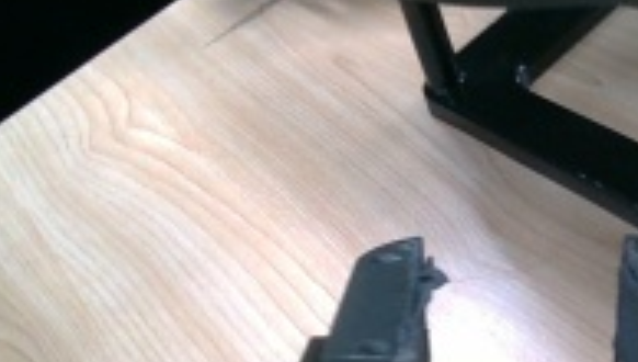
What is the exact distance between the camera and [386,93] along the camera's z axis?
37.5cm

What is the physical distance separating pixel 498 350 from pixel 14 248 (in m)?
0.276

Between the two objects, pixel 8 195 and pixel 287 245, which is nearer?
pixel 287 245

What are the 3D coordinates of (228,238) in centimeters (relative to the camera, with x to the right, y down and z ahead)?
(-4.1, 2.8, 35.1)

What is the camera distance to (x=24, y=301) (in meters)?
0.381

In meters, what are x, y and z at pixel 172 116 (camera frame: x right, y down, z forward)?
(-0.080, -0.035, 0.437)

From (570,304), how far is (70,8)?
0.565 m

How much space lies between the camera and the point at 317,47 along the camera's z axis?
42.8cm

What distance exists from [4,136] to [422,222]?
304mm

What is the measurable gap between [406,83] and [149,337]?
17.4cm

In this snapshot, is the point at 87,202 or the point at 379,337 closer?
the point at 379,337

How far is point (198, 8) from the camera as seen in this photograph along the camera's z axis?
1.678ft

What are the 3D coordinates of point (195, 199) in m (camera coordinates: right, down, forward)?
(-0.059, 0.010, 0.379)

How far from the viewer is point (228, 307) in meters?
0.321

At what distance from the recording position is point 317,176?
0.356m

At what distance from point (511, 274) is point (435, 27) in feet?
0.379

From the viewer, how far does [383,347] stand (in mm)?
75

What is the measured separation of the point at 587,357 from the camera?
0.234 m

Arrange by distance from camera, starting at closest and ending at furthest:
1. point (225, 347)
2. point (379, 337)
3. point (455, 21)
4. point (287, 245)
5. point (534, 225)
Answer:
point (379, 337), point (534, 225), point (225, 347), point (287, 245), point (455, 21)

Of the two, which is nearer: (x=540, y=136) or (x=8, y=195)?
(x=540, y=136)

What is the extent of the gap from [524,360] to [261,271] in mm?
131

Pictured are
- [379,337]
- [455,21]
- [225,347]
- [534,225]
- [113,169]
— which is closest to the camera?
[379,337]

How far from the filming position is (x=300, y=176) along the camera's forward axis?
360mm
